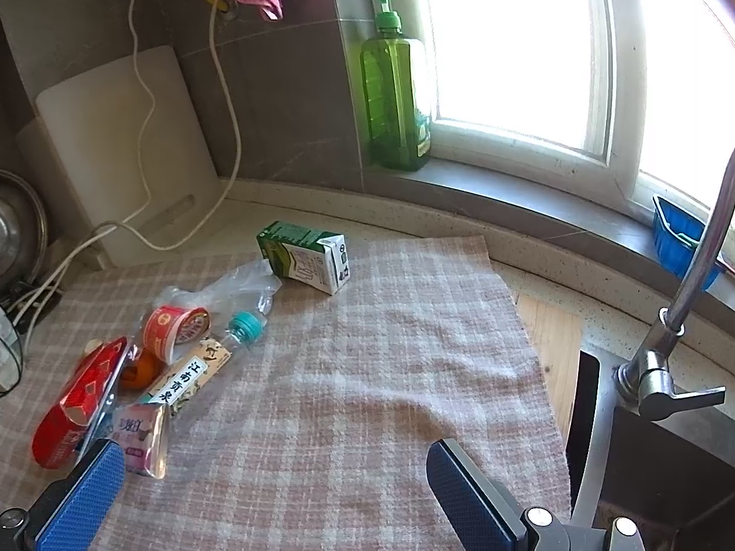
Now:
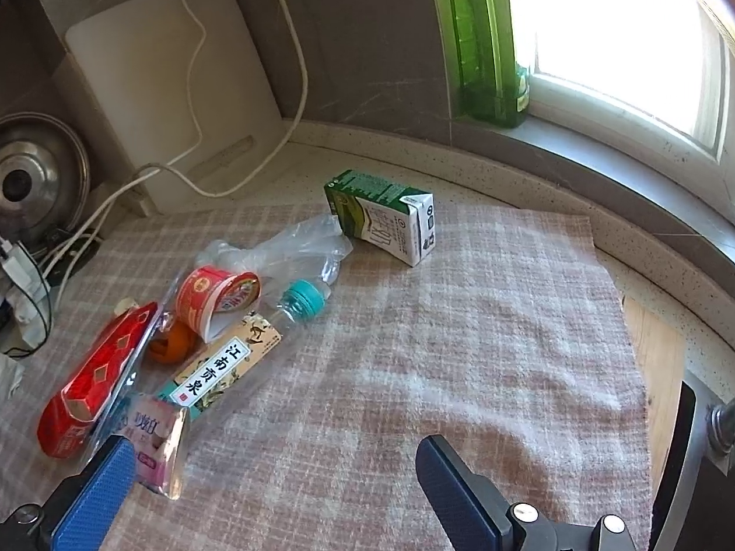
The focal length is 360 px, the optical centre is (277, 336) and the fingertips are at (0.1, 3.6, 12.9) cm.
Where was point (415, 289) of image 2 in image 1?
[334, 311]
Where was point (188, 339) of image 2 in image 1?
[154, 366]
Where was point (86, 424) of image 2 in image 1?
[81, 429]
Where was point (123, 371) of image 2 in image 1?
[105, 389]
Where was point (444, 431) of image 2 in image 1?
[365, 409]
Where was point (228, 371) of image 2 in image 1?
[192, 382]
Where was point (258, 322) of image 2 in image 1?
[211, 344]
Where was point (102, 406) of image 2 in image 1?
[92, 416]
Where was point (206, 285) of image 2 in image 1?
[168, 319]
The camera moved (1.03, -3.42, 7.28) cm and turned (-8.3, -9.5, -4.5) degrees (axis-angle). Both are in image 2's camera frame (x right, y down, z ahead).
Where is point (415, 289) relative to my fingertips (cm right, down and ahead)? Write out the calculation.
In image 1: (334, 311)
Lens distortion: too large to triangulate
Depth ≈ 29.8 cm
Right of the camera ≈ 12.1 cm
Down from the camera ≈ -4.2 cm
From the fingertips = (right, down, depth) - fingertips = (12.1, -4.2, 29.8) - (0.1, 3.6, 12.9) = (12.0, -7.8, 16.9) cm
Between the fingers? no
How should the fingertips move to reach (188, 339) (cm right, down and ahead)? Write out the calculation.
In image 1: (154, 366)
Lens distortion: small
With the camera's turn undone = (154, 366) rotated by (8.3, 9.5, 4.5) degrees = (218, 306)
Shift in y = 306 - 339 = -33 px
Pixels from centre = 306 - 336 = -30 px
Depth = (focal length × move down - pixels from centre × move ahead) / shift = (360 × (-3.42) - (-30) × 7.28) / (-33) = (-1231.2 - (-218.4)) / (-33) = -1012.8 / (-33) = 30.7 cm
Right of the camera = (x - centre x) × depth / focal length = (188 - 277) × 30.7 / 360 = -7.6 cm
Down from the camera = (y - centre y) × depth / focal length = (339 - 336) × 30.7 / 360 = 0.3 cm
From the fingertips = (right, down, depth) - fingertips = (-7.6, 0.3, 30.7) - (0.1, 3.6, 12.9) = (-7.7, -3.3, 17.8) cm
Between the fingers? no
